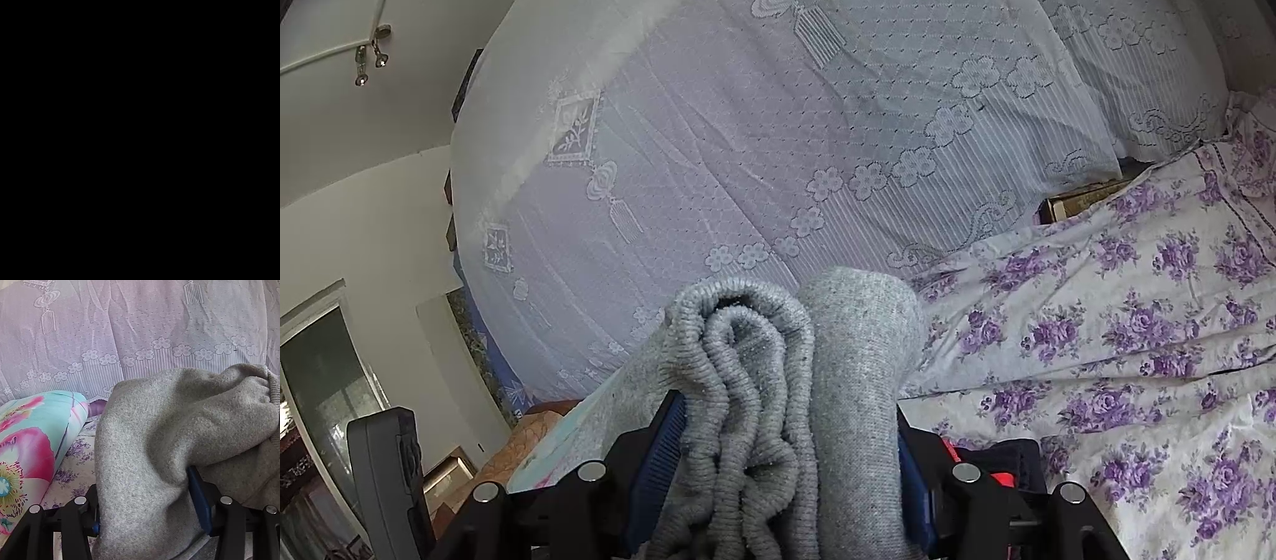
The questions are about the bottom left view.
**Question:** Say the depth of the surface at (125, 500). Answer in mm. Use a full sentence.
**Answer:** The estimated depth of the surface at (125, 500) from the camera is 81 mm.

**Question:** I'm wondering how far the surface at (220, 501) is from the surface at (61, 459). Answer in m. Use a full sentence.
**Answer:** A straight line from the surface at (61, 459) to the surface at (220, 501) would be 0.382 m long.

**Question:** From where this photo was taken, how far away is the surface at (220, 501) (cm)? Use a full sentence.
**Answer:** From the viewpoint of this photo, the surface at (220, 501) is 6.5 cm away.

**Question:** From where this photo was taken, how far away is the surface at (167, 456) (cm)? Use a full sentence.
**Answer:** From the viewpoint of this photo, the surface at (167, 456) is 9.9 cm away.

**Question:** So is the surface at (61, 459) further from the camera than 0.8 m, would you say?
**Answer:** No.

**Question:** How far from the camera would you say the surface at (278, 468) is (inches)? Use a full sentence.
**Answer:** The surface at (278, 468) is at a depth of 3.1 in.

